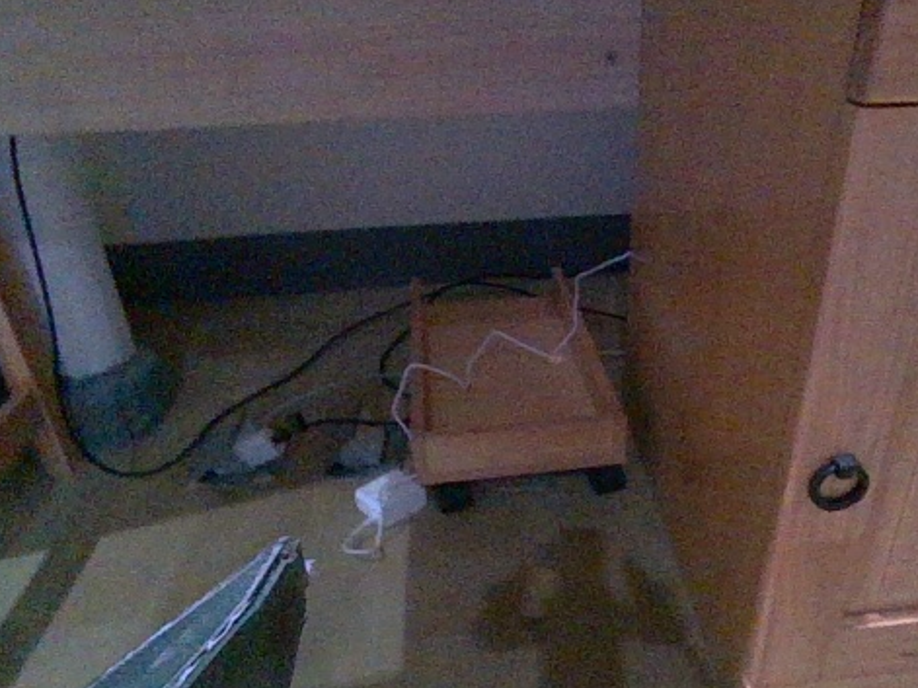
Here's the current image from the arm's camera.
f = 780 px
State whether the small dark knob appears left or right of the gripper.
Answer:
Right.
